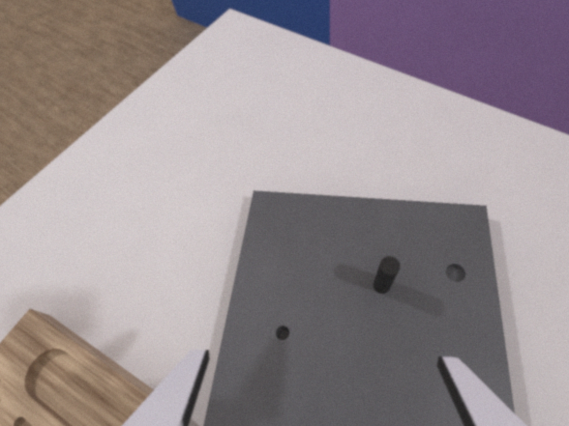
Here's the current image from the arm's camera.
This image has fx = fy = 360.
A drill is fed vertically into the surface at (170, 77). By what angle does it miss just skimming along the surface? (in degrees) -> 90
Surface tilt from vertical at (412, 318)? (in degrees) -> 90
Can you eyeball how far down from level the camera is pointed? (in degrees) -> 61
